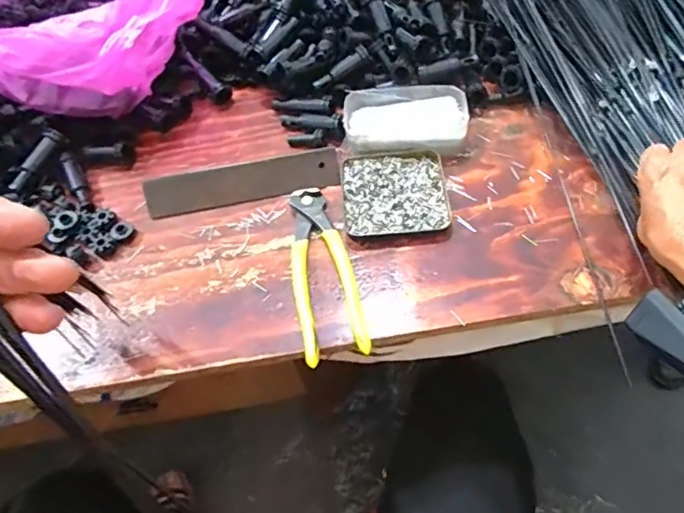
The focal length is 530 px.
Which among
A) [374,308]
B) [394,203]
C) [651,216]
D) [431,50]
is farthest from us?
[431,50]

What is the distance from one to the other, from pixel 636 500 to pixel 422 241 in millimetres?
806

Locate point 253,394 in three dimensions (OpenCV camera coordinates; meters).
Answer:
(-0.172, 0.278, 1.128)

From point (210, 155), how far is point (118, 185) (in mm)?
90

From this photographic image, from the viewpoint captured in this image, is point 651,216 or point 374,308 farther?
point 374,308

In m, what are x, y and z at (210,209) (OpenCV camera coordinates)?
(-0.119, -0.044, 0.514)

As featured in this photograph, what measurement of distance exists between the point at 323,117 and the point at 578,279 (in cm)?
29.1

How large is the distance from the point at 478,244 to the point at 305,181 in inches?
6.82

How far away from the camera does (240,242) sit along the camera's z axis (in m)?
0.492

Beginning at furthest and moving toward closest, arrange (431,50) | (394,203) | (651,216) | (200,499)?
(200,499) > (431,50) > (394,203) > (651,216)

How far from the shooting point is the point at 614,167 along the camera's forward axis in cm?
45.5

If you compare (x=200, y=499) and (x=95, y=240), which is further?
(x=200, y=499)

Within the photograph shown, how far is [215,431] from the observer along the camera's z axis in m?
1.115

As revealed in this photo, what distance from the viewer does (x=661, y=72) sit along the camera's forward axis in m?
0.460

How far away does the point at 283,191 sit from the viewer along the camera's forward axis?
1.687 feet

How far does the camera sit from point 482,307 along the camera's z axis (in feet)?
1.409

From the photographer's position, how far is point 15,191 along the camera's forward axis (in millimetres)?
527

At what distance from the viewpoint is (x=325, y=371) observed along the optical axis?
113.1cm

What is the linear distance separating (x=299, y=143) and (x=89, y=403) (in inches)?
34.88

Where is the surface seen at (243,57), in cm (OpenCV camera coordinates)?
(-10.3, -21.5, 58.7)

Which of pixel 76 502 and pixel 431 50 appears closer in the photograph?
pixel 431 50

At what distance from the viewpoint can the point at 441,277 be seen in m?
0.449

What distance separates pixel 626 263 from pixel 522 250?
3.49 inches
